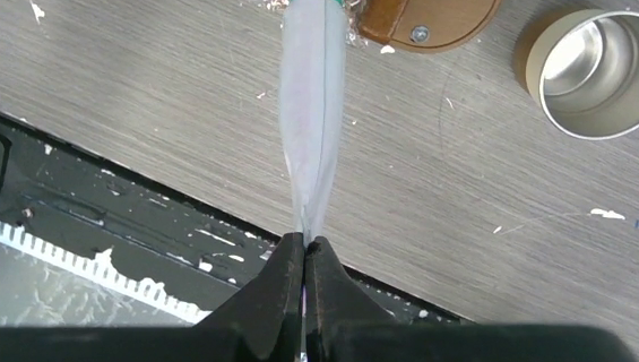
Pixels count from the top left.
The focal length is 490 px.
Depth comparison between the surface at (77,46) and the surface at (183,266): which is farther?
surface at (183,266)
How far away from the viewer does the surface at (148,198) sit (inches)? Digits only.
17.7
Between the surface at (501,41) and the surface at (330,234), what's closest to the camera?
surface at (501,41)
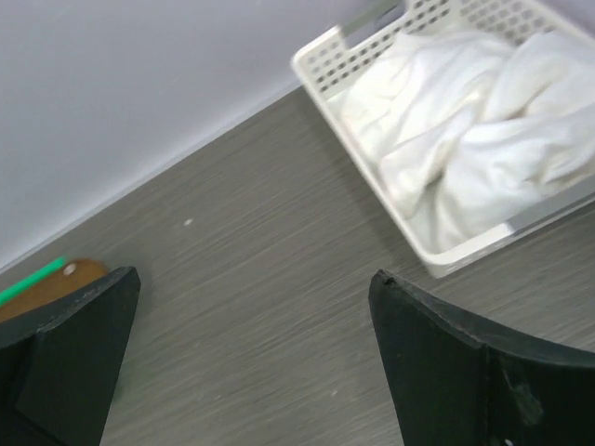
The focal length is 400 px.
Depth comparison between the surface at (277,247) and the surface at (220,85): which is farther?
surface at (220,85)
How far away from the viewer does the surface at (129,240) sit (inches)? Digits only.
21.5
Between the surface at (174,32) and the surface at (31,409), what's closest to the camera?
surface at (31,409)
